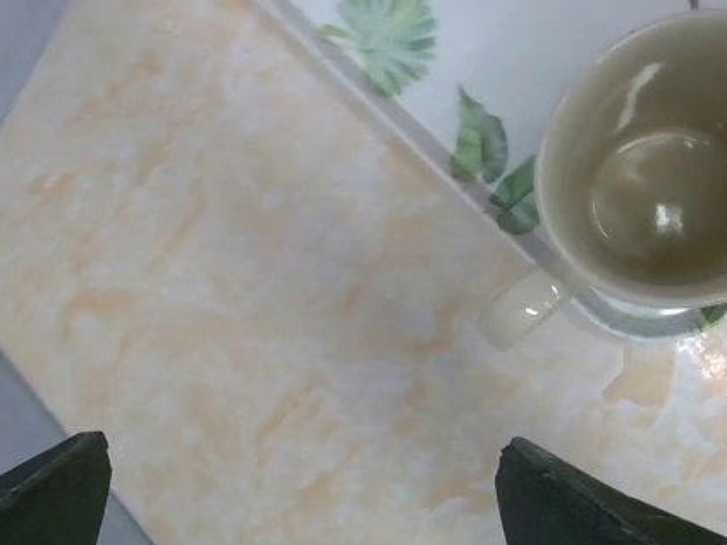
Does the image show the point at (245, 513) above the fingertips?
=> no
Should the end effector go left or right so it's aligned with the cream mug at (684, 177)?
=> right
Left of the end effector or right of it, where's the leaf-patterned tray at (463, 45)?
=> right
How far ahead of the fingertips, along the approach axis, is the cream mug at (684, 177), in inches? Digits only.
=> 8.1
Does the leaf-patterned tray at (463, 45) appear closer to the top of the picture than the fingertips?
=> yes
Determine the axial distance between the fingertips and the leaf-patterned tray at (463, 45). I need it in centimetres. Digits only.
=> 29.2
